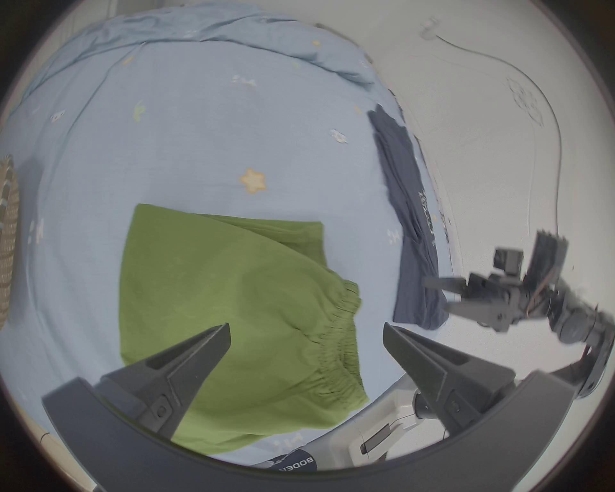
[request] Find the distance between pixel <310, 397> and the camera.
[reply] About 16.9 cm.
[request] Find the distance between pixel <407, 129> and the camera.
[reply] About 53.7 cm.
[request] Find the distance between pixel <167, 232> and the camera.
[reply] About 12.6 cm.
